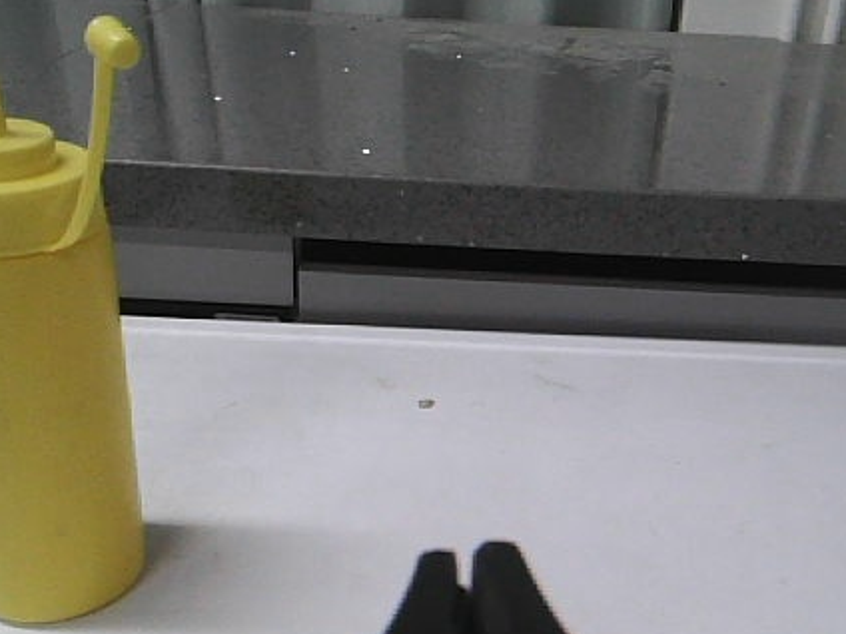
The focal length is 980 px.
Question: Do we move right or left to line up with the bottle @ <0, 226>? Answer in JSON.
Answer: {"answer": "left"}

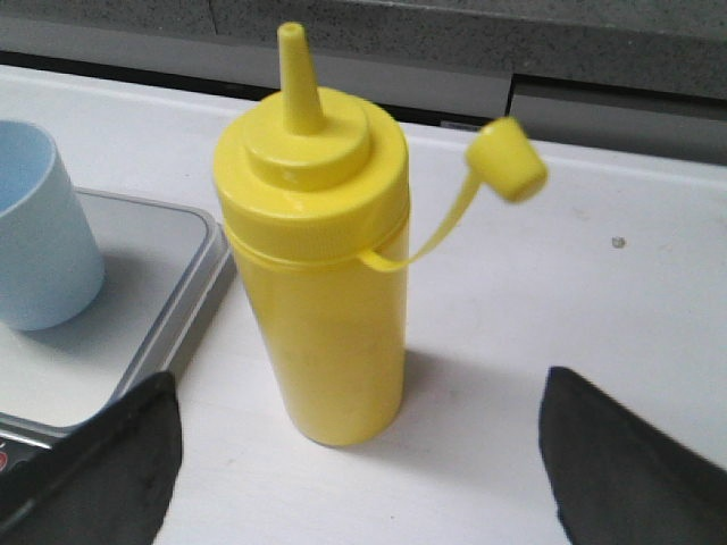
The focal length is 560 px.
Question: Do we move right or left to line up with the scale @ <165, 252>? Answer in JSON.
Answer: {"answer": "left"}

